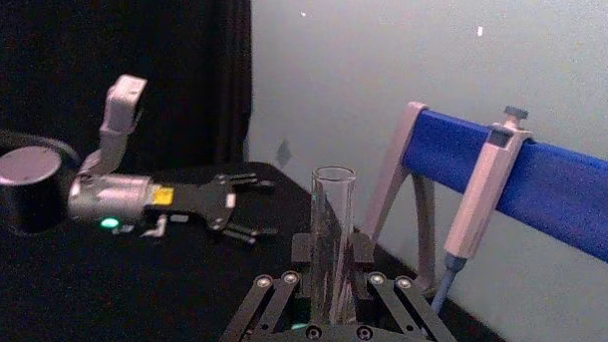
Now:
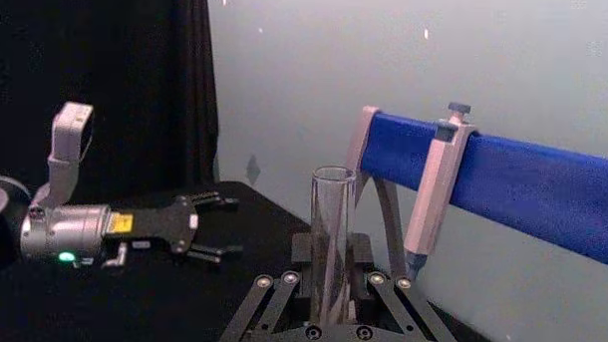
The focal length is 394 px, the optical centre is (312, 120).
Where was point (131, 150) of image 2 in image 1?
[166, 123]
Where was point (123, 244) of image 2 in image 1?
[162, 216]
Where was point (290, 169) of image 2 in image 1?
[322, 156]
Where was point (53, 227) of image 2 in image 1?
[99, 194]
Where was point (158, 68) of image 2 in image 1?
[199, 45]
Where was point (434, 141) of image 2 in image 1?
[486, 144]
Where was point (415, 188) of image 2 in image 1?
[459, 190]
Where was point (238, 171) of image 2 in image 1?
[269, 152]
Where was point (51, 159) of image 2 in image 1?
[103, 128]
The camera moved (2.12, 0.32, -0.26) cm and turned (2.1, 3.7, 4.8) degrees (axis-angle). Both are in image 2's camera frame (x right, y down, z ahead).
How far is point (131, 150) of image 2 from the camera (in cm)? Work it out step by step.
In image 1: (166, 123)
Lens distortion: small
With the camera's turn undone = (166, 123) rotated by (-2.1, -3.7, -4.8) degrees = (137, 151)
Shift in x = 137 - 131 = 6 px, too small to triangulate
Estimated depth ≈ 100.1 cm
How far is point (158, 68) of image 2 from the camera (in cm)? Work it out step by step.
In image 1: (199, 45)
Lens distortion: small
With the camera's turn undone = (199, 45) rotated by (-2.1, -3.7, -4.8) degrees = (166, 69)
Shift in x = 166 - 158 = 8 px, too small to triangulate
Estimated depth ≈ 101.3 cm
